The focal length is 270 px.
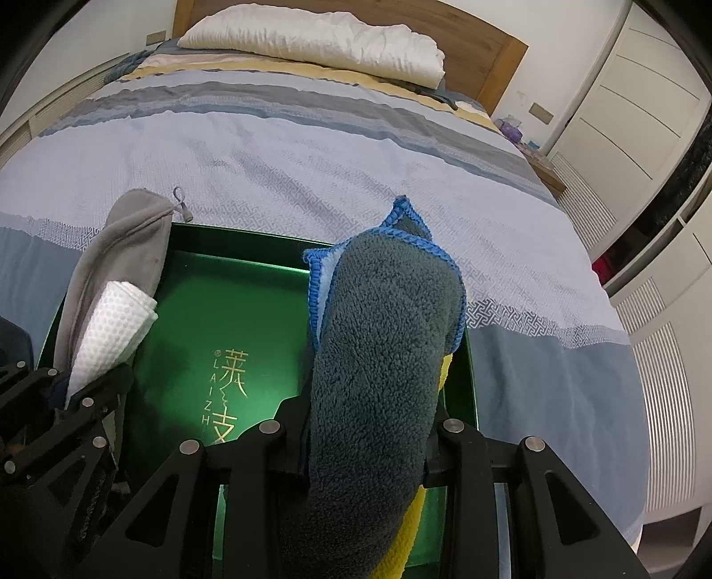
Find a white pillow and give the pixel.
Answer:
(321, 40)

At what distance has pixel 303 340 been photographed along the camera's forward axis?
0.178 meters

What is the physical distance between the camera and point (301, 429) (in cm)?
7.5

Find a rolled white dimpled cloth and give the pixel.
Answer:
(111, 329)

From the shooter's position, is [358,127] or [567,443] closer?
[567,443]

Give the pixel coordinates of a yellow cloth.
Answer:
[410,525]

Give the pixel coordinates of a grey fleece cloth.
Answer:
(124,249)

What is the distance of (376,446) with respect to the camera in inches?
2.50

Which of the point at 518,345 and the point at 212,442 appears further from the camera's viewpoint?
the point at 518,345

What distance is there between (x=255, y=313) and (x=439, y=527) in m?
0.192

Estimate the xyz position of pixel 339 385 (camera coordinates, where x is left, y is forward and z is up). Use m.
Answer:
(0.006, 0.073, -0.022)

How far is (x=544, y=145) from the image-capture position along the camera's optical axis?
1187 mm

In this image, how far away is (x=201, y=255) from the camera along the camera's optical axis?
0.190 meters

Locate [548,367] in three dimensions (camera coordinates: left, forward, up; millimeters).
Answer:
(-180, 217, -60)

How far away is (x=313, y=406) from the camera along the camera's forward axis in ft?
0.246

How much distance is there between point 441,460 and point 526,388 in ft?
0.573

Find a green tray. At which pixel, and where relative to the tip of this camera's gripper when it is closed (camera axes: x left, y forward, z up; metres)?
(249, 285), offset (0.081, 0.059, 0.051)

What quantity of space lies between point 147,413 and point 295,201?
0.719ft

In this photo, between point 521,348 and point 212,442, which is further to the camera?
point 521,348

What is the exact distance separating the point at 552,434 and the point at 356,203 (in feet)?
0.954

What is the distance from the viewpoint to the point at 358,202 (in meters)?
0.269

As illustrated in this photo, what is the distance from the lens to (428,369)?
7.4 cm
